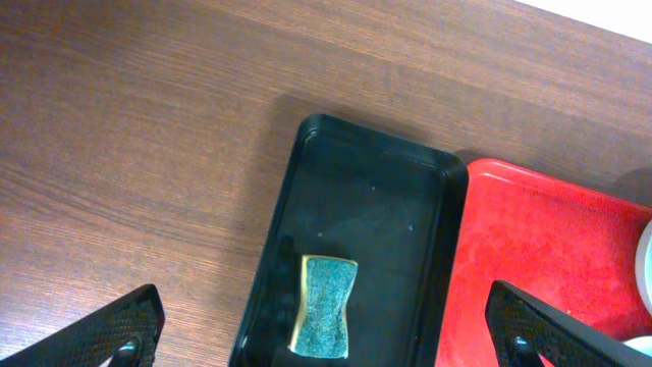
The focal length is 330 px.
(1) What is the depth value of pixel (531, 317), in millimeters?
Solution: It's roughly 76 millimeters from the lens.
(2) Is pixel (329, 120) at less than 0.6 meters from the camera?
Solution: yep
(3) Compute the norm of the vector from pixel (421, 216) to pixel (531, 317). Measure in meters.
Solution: I get 0.303 meters.
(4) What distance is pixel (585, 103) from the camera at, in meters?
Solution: Close to 0.438 meters.
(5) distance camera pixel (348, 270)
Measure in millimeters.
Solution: Its depth is about 324 millimeters.
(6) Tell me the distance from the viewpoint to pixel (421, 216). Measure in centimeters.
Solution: The camera is 37.2 centimeters from pixel (421, 216).
